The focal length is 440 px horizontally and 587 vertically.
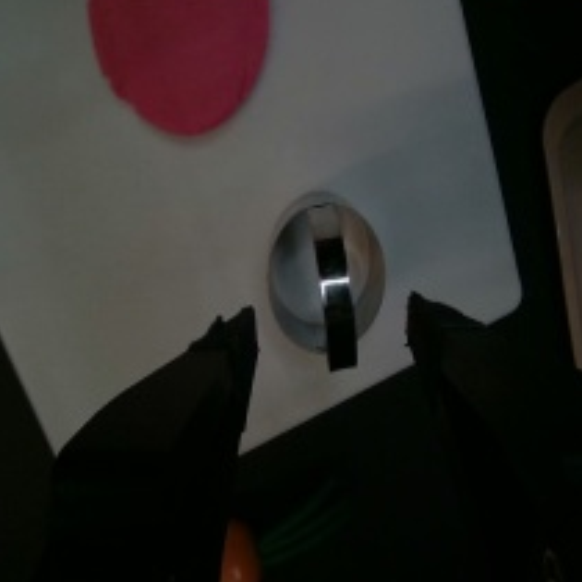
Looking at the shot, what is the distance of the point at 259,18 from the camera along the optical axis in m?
0.208

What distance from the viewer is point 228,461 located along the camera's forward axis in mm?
117

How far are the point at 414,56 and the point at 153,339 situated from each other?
178 millimetres

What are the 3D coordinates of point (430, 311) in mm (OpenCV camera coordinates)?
(40, 4, 123)

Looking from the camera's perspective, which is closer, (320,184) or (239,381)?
(239,381)

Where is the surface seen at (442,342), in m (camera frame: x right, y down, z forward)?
(0.040, 0.010, 0.114)

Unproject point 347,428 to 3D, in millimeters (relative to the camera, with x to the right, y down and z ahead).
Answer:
(34, 61, 258)

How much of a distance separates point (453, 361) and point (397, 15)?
0.520ft

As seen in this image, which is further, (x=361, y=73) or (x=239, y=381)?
(x=361, y=73)

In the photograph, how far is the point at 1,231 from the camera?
0.726 ft

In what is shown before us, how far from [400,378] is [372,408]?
0.021m

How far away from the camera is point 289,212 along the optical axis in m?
0.226

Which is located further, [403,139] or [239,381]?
[403,139]

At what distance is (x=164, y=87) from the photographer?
0.212 m

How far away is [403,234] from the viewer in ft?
0.775

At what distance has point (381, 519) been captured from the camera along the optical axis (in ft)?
0.896

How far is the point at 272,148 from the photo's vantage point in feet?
0.730

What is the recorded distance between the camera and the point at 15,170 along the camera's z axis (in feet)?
0.708

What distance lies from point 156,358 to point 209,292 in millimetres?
41

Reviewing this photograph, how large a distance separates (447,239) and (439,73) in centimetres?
6.7

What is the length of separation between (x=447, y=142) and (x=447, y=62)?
0.031 meters
